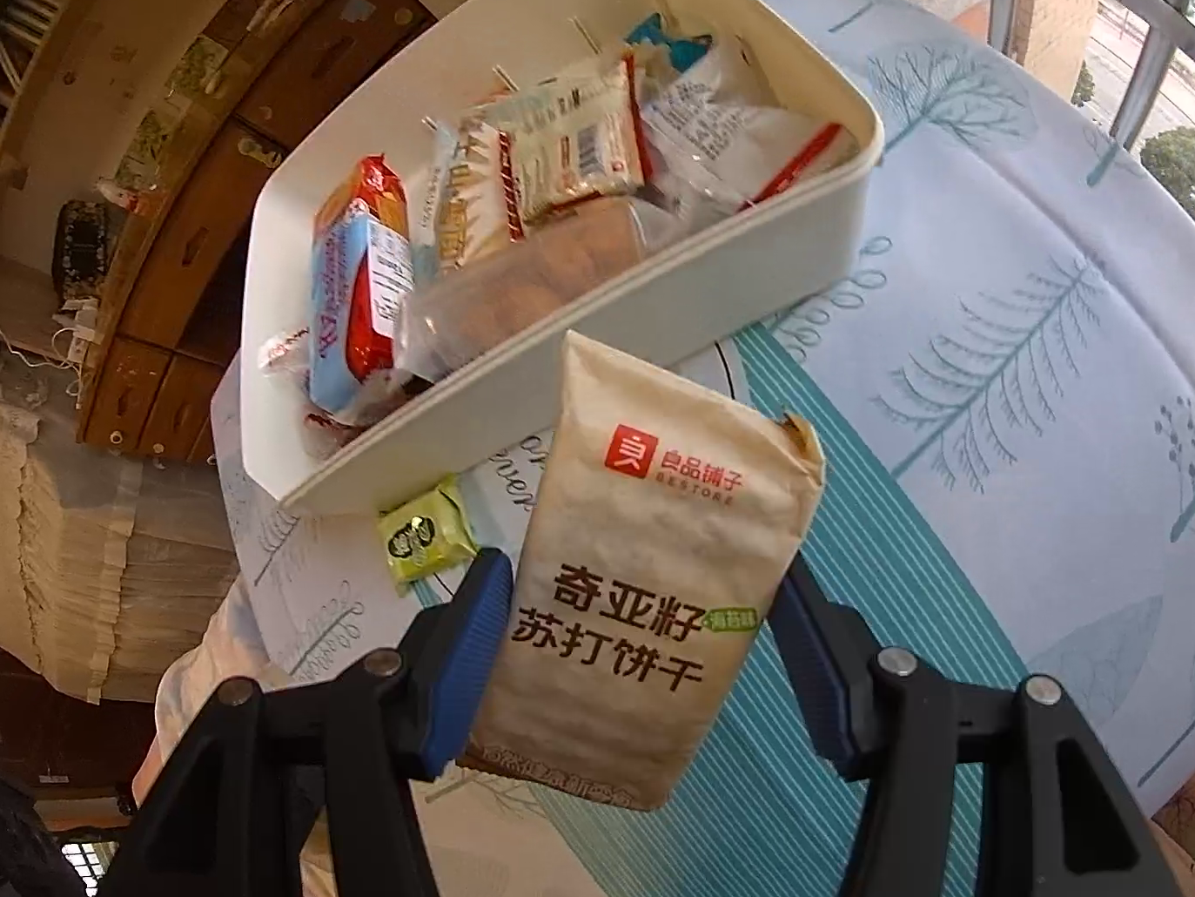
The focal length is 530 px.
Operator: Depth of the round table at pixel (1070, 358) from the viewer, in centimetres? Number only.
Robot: 17
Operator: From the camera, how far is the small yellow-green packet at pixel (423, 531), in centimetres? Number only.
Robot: 26
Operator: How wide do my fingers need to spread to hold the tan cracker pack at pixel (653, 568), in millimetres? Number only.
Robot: 54
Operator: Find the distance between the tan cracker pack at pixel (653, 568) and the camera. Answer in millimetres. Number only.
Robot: 107
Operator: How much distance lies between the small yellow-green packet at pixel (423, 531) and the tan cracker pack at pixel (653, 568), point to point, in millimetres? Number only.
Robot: 191
